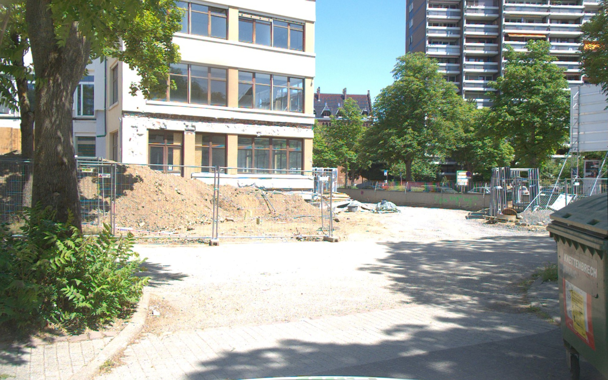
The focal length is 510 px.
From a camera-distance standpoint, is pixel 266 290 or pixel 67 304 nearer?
pixel 67 304

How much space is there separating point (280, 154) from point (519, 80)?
17350 mm

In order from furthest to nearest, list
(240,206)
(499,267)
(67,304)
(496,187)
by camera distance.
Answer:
(496,187) > (240,206) > (499,267) > (67,304)

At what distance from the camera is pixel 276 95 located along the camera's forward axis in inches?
1662

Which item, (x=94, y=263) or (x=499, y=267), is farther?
(x=499, y=267)

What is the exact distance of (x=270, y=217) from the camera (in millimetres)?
22506

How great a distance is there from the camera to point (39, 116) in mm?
5900

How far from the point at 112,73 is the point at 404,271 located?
30497 mm

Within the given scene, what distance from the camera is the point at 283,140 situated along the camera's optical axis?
122ft

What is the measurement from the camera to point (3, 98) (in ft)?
15.7

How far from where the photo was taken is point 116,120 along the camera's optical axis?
32.6 meters

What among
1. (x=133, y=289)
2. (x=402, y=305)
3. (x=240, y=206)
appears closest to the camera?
(x=133, y=289)

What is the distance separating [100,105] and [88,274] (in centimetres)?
3326

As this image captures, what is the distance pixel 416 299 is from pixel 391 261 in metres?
3.78

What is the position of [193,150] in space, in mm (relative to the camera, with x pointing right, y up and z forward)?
(-7399, 2196, 32800)

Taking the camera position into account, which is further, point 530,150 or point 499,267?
point 530,150

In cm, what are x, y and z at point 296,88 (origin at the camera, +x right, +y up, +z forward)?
(-87, 674, 3674)

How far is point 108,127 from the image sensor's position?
3527cm

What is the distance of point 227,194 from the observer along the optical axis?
2362 cm

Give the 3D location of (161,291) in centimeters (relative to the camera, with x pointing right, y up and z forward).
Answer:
(-215, -146, 745)

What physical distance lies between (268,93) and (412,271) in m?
34.2

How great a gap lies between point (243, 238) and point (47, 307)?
9689 millimetres

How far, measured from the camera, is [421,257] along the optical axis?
11791 millimetres
